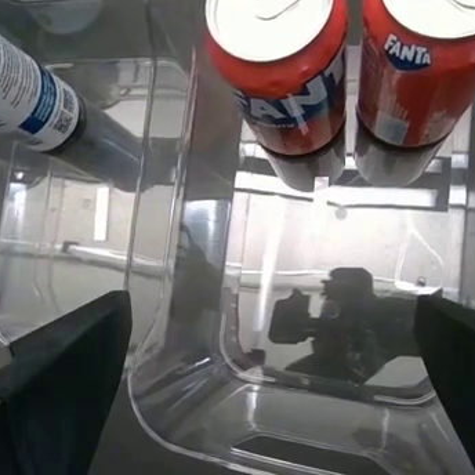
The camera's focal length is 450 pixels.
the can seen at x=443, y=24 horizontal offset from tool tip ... 0.070 m right.
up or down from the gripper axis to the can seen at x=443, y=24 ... Up.
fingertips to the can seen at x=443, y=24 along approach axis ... 0.091 m.
